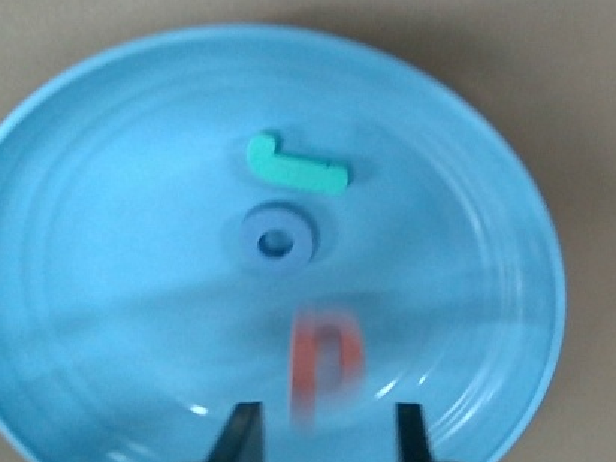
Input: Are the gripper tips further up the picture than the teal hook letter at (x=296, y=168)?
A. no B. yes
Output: A
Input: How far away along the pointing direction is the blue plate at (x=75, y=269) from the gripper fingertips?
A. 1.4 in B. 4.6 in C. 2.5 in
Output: A
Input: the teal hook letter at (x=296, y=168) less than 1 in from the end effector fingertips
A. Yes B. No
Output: B
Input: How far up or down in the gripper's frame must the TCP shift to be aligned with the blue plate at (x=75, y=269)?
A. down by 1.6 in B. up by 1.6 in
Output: B
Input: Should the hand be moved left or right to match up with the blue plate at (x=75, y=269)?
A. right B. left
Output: B
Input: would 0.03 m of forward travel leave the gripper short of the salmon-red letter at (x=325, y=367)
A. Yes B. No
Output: A
